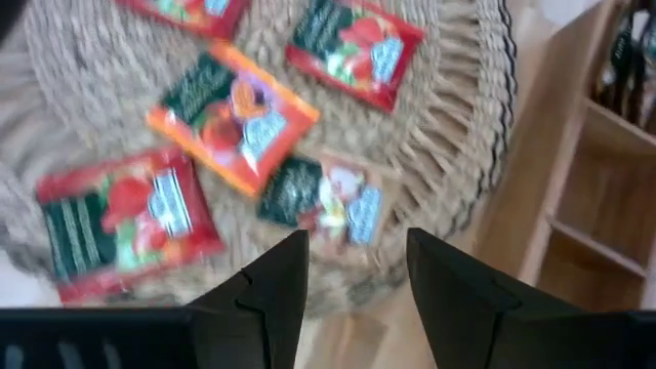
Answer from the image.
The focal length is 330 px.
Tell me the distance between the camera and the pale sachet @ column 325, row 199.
0.189 m
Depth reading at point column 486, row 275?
0.072 m
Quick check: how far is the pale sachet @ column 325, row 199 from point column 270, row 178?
0.033 m
